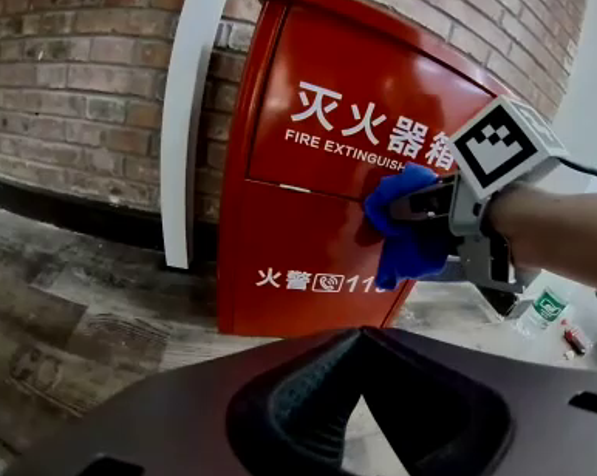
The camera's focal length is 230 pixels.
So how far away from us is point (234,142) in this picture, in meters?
0.25
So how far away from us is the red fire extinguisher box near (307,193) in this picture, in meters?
0.28
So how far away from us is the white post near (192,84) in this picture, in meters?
0.34
